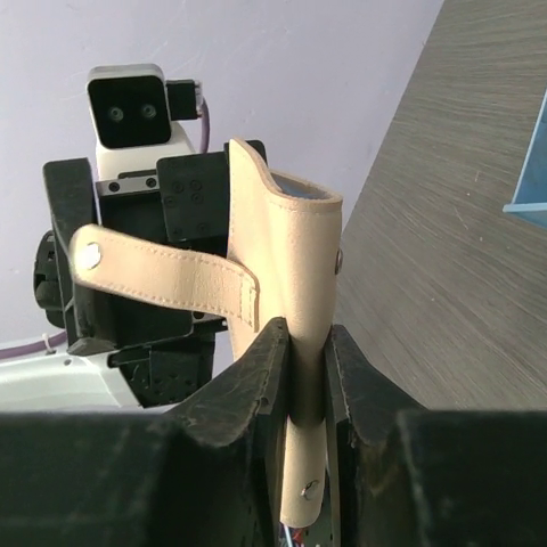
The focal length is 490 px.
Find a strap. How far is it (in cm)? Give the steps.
Pixel: (164, 276)
Edge pixels: (158, 305), (173, 248)
Span in the image = sqrt((173 - 158)**2 + (305 - 248)**2) = 59 px
True span ~ 2.2 cm
Depth = focal length * true span / span in the image = 490 * 2.2 / 59 = 18.3 cm
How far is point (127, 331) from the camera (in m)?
0.24
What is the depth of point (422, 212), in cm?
51.9
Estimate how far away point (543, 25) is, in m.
0.42
